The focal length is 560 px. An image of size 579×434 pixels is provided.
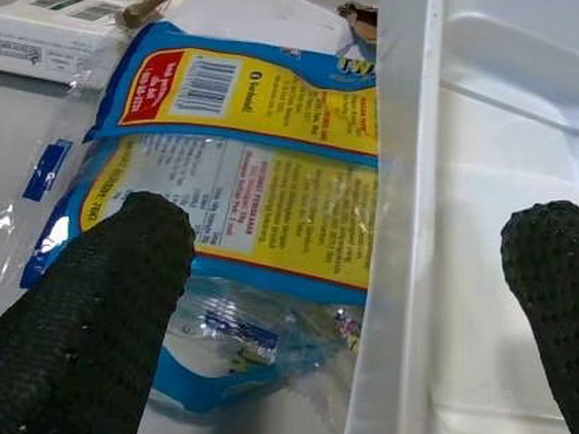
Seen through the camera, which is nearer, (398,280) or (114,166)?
(398,280)

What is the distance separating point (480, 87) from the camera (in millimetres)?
161

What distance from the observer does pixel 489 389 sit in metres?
0.115

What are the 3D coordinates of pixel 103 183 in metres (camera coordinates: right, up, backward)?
(-0.048, 0.009, -0.147)

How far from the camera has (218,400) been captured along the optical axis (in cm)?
12.7

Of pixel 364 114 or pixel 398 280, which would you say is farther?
pixel 364 114

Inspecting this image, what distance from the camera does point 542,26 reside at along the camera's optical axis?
150 mm

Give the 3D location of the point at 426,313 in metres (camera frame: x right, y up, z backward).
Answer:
(0.025, -0.017, -0.102)

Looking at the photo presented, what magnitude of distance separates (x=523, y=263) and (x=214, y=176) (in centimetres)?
8.0

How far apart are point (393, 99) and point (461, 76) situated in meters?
0.037

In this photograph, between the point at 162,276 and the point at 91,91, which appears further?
the point at 91,91

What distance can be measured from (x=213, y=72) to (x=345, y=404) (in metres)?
0.100

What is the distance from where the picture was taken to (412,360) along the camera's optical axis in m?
0.098

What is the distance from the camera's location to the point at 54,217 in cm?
14.5

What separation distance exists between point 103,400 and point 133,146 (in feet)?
0.319

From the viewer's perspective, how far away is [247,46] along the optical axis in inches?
7.17

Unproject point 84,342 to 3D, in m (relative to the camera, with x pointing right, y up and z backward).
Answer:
(-0.023, -0.014, -0.065)

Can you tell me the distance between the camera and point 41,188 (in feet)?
0.495

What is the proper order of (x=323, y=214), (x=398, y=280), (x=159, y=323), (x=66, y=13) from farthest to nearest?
(x=66, y=13) > (x=323, y=214) > (x=398, y=280) > (x=159, y=323)

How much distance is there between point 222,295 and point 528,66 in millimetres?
108

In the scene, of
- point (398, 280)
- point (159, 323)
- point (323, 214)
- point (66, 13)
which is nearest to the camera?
point (159, 323)

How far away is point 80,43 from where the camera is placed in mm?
213

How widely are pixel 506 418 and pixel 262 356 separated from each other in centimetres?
5.4
